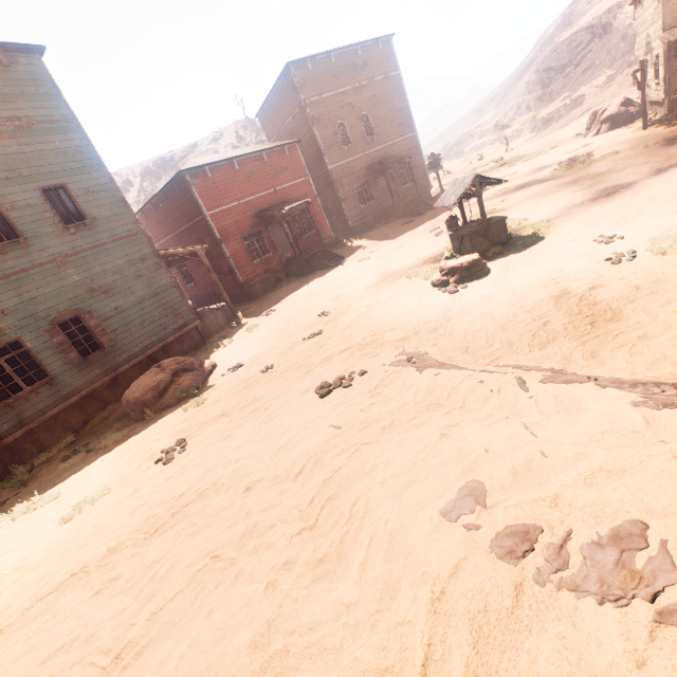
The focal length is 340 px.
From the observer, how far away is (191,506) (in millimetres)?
3588

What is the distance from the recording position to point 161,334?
13.4 metres

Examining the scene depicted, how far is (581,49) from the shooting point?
1781 inches

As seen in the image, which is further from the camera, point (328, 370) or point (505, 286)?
point (505, 286)

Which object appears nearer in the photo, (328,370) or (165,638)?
(165,638)

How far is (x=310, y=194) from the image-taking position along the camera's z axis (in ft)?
72.1

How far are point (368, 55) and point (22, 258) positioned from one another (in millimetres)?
23627

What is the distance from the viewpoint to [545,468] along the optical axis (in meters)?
1.59

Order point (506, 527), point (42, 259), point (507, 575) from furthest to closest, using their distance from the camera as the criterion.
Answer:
1. point (42, 259)
2. point (506, 527)
3. point (507, 575)

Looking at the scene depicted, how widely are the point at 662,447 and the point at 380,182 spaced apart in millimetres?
33669

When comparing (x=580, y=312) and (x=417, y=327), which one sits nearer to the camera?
(x=580, y=312)

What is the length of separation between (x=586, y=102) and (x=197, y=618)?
54998 millimetres

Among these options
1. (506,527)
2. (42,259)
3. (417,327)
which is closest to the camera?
(506,527)

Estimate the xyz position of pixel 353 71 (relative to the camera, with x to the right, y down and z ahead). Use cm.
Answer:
(101, -1766, 2238)

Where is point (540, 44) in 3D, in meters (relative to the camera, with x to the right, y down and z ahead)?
(36.98, -53.87, 62.12)

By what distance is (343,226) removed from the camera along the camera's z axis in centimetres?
2506

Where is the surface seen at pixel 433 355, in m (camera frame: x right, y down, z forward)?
(1.76, 0.33, 6.31)

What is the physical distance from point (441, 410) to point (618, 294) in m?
5.44

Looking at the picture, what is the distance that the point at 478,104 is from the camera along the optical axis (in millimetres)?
76375

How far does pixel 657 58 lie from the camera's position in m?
20.5

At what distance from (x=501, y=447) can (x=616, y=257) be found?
303 inches

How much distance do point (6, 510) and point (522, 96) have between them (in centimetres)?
7086

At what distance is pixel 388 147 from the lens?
965 inches
